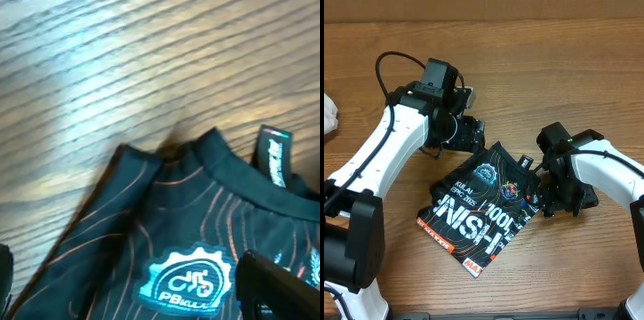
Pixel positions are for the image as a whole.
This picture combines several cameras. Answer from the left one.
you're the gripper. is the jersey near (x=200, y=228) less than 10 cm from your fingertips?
yes

